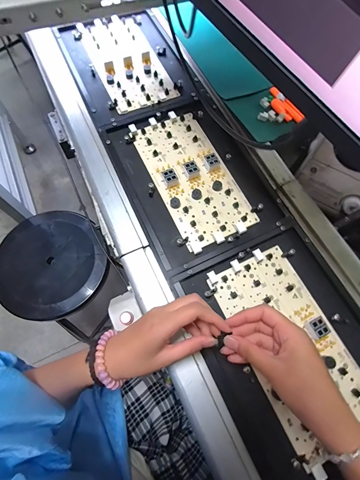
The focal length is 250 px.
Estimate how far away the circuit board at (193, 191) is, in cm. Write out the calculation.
Endpoints: (153, 117), (218, 243)
Physical size ≈ 24.7 cm
Size in pixels = √((218 − 153)² + (243 − 117)²) = 142 px
Distance from the camera = focal length × physical size / size in pixels = 250 × 24.7 / 142 = 43.5 cm
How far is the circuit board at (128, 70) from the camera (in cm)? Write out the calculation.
Endpoints: (97, 18), (143, 108)
Physical size ≈ 21.2 cm
Size in pixels = √((143 − 97)² + (108 − 18)²) = 101 px
Distance from the camera = focal length × physical size / size in pixels = 250 × 21.2 / 101 = 52.5 cm
